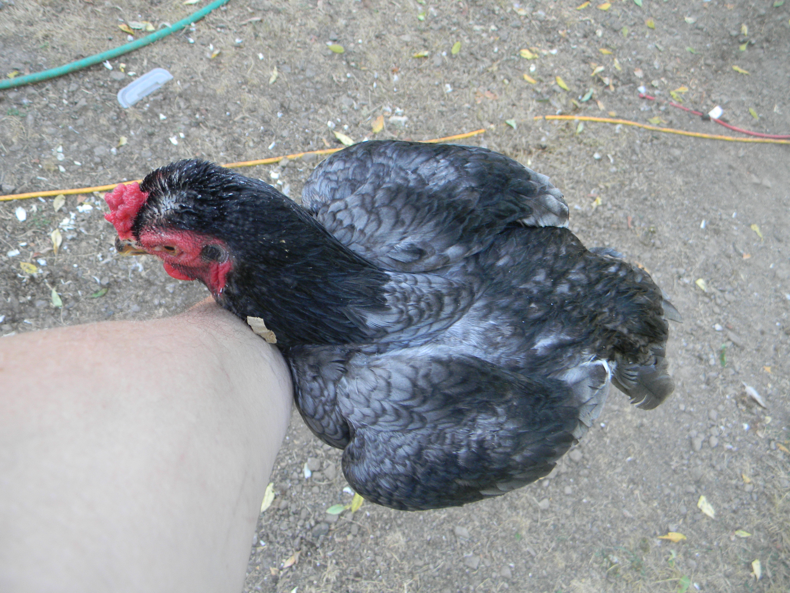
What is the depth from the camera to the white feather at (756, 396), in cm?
126.7
